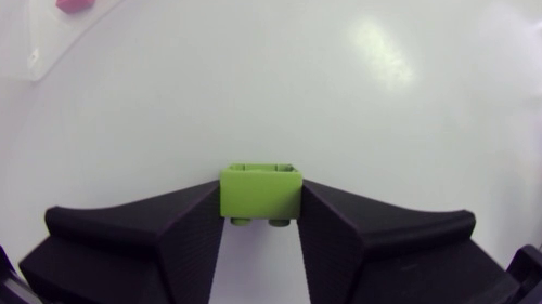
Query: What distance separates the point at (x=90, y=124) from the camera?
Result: approximately 5.3 inches
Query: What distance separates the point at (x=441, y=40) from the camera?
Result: approximately 5.4 inches
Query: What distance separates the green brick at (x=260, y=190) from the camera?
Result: approximately 3.8 inches
